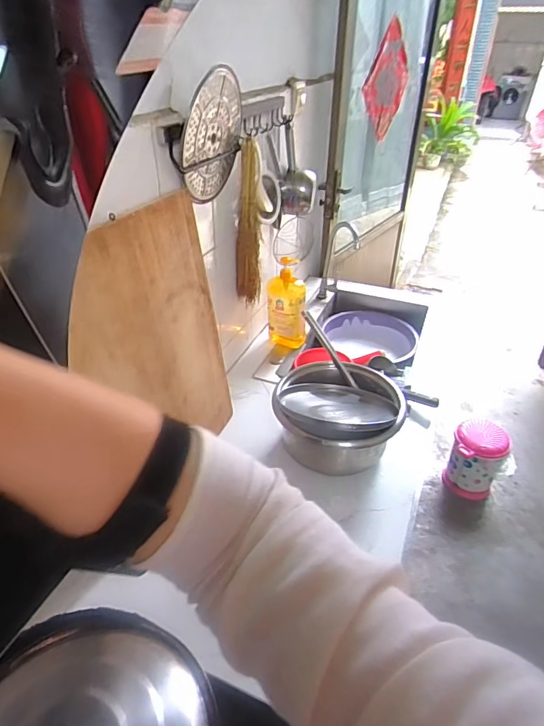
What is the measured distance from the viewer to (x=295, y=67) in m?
1.463

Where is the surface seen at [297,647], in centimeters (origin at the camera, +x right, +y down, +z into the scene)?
(1.2, 12.9, 20.9)

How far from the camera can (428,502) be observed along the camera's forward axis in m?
2.028

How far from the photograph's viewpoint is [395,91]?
2001mm

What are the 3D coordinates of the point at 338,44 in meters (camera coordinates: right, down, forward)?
(0.228, -1.088, 1.585)

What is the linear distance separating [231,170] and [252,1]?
0.484m

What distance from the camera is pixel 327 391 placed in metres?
1.122

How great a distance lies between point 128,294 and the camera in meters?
0.794

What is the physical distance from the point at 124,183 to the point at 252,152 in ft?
1.372

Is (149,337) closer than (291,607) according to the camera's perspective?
No

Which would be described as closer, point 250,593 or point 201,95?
point 250,593

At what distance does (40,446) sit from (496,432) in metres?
2.022

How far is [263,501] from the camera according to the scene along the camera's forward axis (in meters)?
0.252

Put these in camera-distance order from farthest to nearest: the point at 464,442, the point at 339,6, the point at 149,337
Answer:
1. the point at 464,442
2. the point at 339,6
3. the point at 149,337

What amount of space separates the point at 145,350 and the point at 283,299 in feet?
2.204

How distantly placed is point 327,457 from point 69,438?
88.4 centimetres

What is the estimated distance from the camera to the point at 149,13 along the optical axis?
0.937 feet

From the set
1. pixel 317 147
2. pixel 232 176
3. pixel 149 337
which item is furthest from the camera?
pixel 317 147

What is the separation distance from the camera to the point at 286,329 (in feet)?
4.893

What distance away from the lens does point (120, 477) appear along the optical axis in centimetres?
22.7

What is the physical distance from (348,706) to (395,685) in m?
0.022

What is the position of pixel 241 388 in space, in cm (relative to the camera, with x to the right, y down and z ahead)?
(-9.4, 7.8, 140.1)
